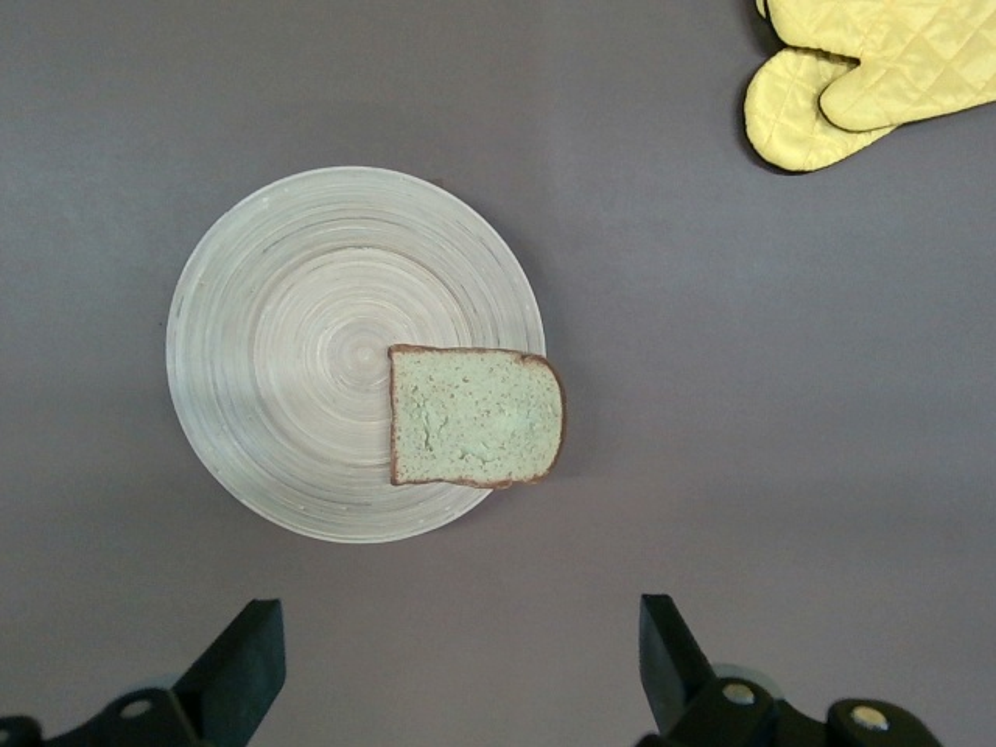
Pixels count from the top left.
From the wrist cam's viewpoint, getting the tool on the bread means going up.
The left-right offset of the plate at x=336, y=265 with respect to the end effector is 0.126 m left.
Relative to the camera, the bread sits at a depth of 0.476 m.
Looking down the gripper's axis, the fingertips are behind the plate by 0.341 m.
